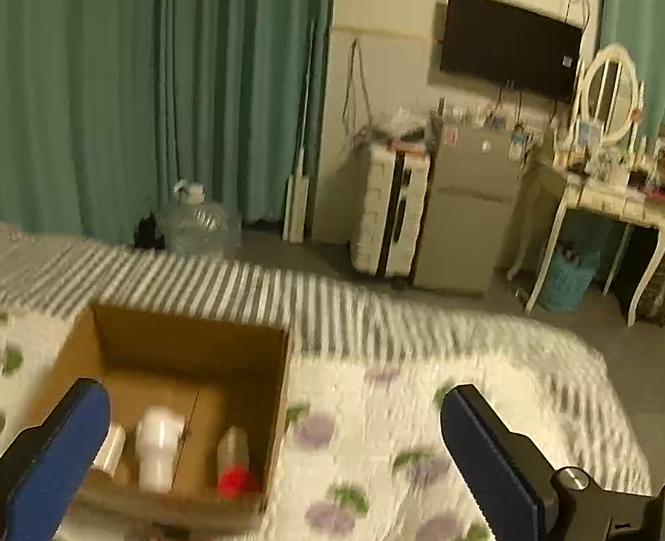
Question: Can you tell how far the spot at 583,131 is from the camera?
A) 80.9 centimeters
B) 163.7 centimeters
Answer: B

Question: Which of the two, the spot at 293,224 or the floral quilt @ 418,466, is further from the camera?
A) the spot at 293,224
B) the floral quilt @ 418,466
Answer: A

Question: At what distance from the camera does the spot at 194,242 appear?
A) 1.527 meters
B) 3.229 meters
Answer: A

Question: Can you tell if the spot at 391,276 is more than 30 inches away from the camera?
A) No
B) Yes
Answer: B

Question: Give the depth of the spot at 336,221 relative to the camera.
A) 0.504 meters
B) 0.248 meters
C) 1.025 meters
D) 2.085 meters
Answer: D

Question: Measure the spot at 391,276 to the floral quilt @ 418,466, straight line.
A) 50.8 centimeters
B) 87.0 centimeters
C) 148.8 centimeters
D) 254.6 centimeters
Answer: C

